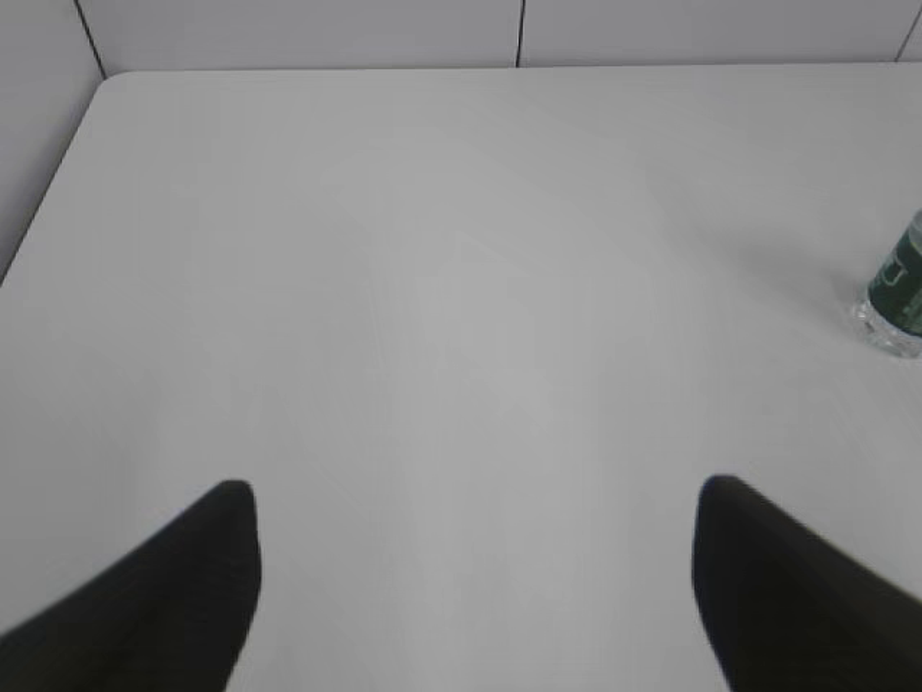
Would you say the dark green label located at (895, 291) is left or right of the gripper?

Right

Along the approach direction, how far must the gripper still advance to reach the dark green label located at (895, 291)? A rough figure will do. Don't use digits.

Thirty-two centimetres

